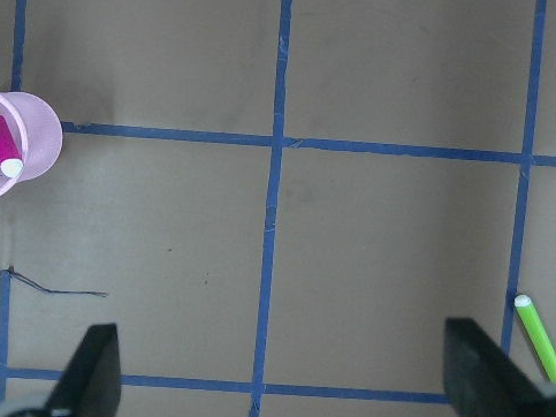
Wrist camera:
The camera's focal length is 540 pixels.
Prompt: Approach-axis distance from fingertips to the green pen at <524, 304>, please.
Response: 13.2in

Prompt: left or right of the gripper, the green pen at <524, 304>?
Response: Right

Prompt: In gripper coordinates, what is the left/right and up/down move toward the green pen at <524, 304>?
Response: Right: 10.2in, then down: 5.3in

